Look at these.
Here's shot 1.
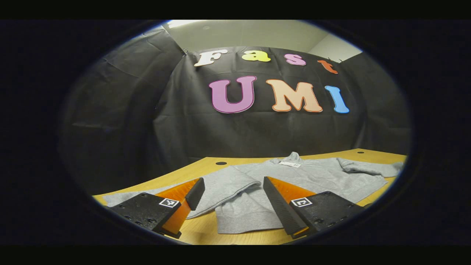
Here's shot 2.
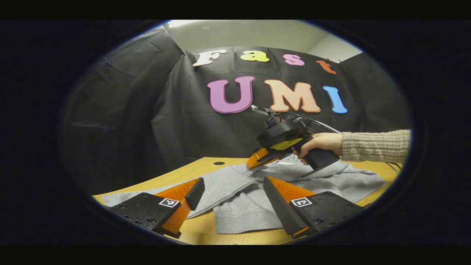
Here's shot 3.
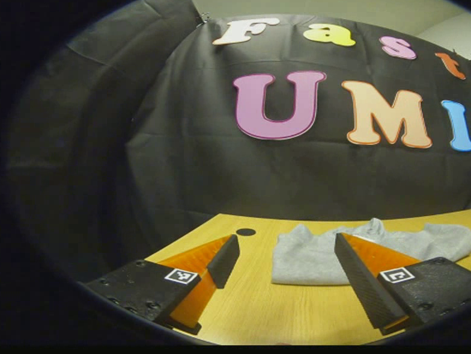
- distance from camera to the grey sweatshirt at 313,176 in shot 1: 256 mm.
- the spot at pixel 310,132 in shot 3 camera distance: 505 mm.
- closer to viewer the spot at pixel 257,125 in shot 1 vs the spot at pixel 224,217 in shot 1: The spot at pixel 224,217 in shot 1.
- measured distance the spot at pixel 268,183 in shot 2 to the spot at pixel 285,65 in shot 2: 880 mm.
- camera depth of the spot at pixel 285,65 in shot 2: 647 mm.
